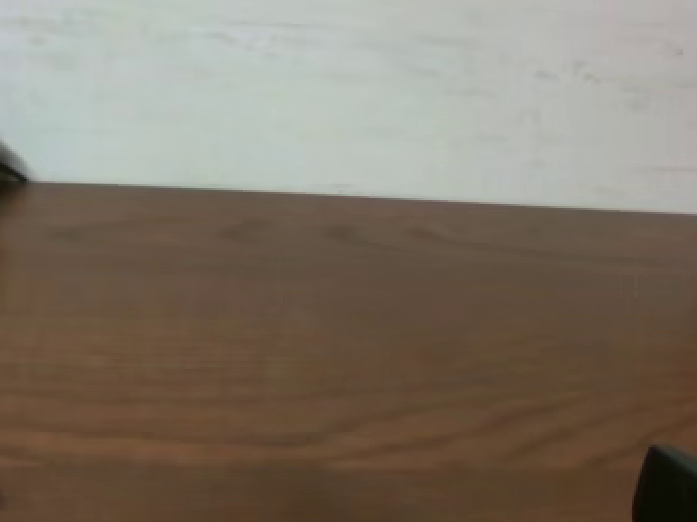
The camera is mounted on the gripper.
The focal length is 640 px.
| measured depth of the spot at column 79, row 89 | 0.537m |
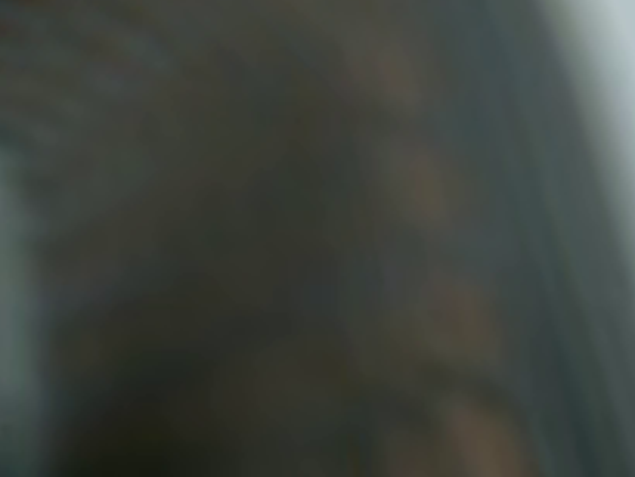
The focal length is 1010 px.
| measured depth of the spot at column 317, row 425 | 0.298m |
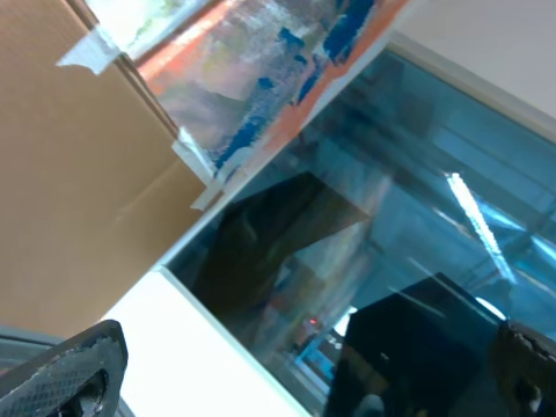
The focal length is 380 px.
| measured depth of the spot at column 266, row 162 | 1.014m |
